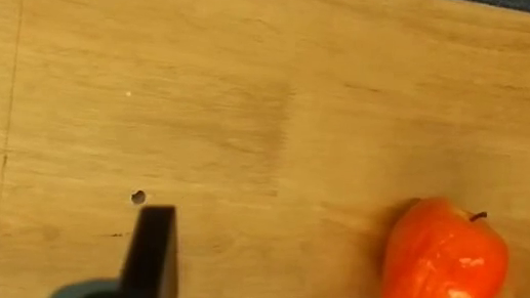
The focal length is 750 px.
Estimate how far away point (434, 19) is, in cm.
48.2
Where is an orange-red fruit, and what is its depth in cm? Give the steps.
Pixel: (446, 266)
Opposite edges: (381, 267), (508, 267)
Apparent span = 508 - 381 = 127 px
Actual span ≈ 7.7 cm
Distance = focal length × actual span / apparent span = 750 × 7.7 / 127 = 45.5 cm
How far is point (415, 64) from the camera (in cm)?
48.6
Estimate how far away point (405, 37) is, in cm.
47.9
